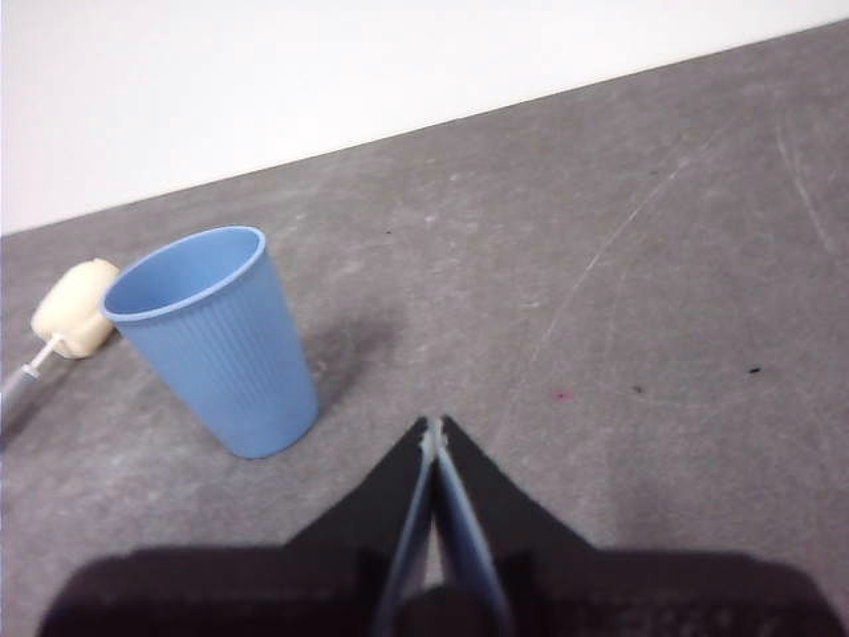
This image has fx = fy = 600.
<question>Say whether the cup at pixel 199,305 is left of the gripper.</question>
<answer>Yes</answer>
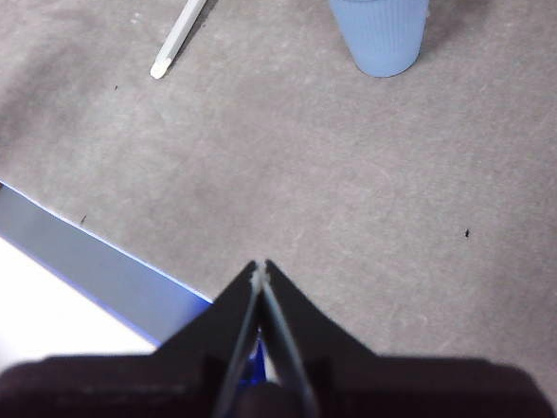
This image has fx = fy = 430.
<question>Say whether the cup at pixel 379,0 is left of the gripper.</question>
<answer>No</answer>
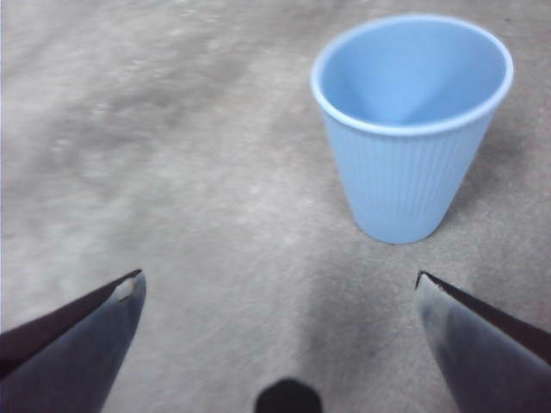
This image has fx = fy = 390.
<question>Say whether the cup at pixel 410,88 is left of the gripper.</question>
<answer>No</answer>
